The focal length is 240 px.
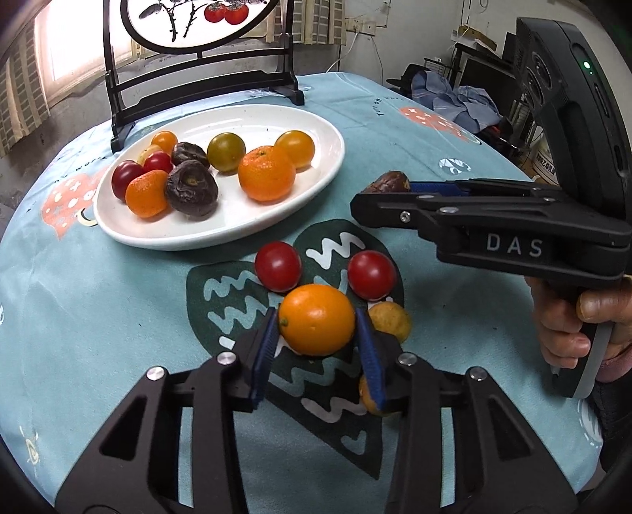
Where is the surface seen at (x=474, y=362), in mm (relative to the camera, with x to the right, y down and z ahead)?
(103, 73, 121)

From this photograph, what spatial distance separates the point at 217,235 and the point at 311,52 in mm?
1137

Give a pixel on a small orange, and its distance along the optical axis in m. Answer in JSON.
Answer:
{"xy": [316, 324], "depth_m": 0.105}

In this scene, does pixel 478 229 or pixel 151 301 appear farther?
pixel 151 301

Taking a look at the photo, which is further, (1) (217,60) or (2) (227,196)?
(1) (217,60)

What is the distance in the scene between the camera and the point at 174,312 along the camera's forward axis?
13.0 cm

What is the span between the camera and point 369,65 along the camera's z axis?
3.248 feet

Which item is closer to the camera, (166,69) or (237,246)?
(237,246)

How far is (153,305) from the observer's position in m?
0.131

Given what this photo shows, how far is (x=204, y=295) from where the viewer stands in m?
0.139

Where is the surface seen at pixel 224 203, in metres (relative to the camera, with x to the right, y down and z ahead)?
(-0.076, -0.040, 0.189)

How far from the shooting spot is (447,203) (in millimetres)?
82

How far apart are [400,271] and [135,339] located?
0.186m

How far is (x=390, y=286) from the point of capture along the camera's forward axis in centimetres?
13.8

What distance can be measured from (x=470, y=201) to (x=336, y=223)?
0.119 meters

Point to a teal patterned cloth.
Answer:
(98, 296)

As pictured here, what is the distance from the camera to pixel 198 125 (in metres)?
0.268

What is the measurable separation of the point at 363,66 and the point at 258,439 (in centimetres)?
141.2

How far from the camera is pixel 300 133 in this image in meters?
0.204

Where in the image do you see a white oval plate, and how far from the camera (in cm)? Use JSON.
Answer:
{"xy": [316, 131], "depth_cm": 25.0}

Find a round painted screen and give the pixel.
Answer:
(197,26)
